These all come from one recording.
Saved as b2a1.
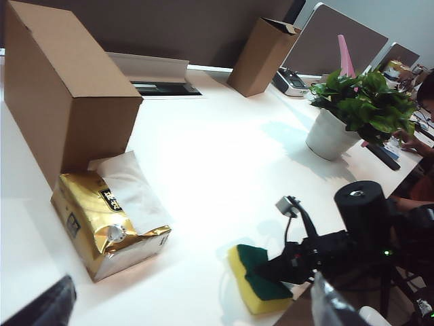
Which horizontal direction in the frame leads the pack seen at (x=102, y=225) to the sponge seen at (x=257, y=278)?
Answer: Right.
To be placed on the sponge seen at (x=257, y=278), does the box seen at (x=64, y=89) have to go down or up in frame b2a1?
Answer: Down.
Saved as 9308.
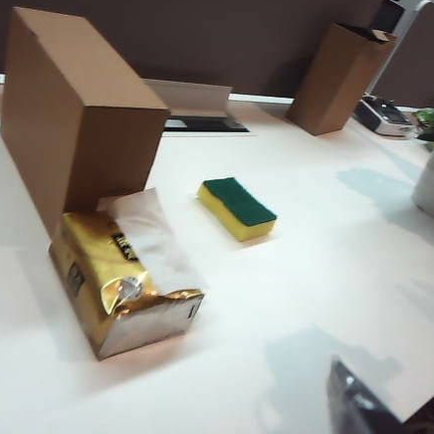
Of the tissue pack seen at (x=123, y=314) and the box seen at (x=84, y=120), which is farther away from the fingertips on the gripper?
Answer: The box.
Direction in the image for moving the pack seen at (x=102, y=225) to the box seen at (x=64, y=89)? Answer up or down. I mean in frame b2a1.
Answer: Up.
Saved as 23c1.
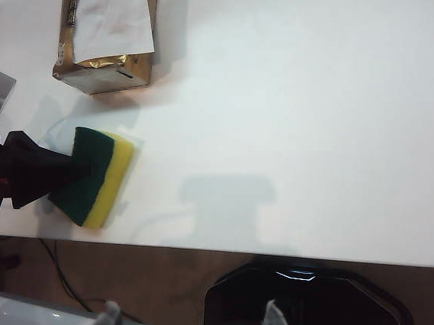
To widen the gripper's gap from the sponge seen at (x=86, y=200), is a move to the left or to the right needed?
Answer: Right.
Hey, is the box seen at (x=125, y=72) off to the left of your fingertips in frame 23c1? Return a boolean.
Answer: True
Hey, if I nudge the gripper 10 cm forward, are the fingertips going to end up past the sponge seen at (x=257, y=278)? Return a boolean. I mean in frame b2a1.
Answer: False
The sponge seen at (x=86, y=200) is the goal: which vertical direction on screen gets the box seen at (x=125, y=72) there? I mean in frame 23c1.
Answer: Down.
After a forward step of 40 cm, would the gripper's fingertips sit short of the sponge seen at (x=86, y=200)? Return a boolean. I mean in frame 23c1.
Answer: False
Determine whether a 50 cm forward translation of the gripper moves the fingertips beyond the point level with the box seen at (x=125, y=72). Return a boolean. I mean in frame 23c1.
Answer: True
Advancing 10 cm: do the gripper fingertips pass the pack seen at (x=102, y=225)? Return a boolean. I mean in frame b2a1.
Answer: False
